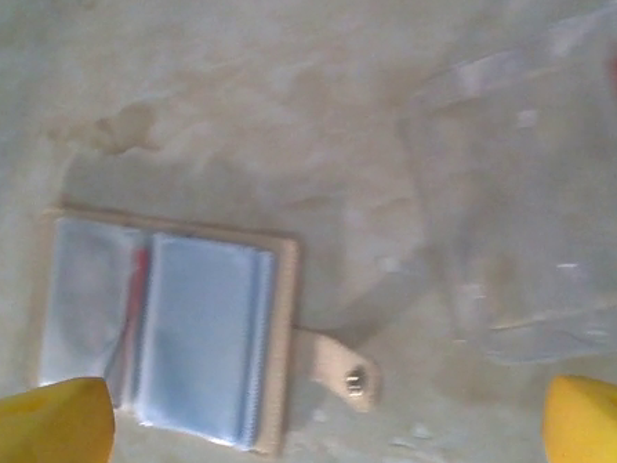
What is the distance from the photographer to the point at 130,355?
0.943ft

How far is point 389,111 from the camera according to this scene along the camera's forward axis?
241 millimetres

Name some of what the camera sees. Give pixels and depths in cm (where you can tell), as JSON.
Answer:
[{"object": "card holder", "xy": [173, 325], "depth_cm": 27.7}, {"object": "clear credit card", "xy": [207, 335]}]

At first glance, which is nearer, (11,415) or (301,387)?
(11,415)

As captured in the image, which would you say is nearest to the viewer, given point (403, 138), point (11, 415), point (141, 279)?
point (11, 415)

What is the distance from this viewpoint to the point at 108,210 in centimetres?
30.0

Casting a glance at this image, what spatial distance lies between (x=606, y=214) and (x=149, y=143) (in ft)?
0.72

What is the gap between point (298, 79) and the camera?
0.842ft

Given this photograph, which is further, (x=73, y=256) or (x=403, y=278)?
(x=73, y=256)

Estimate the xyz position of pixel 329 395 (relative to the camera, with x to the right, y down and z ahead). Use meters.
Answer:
(0.010, 0.075, 0.255)

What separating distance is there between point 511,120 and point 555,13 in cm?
4.7

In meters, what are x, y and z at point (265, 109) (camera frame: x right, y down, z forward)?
(-0.021, -0.059, 0.263)

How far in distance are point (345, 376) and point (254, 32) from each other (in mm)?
170

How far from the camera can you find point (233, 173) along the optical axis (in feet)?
0.89

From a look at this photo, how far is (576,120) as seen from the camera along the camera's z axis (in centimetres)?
21.2

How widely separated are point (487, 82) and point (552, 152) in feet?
0.13

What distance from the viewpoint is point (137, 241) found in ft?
0.94

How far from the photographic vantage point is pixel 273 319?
0.844 ft
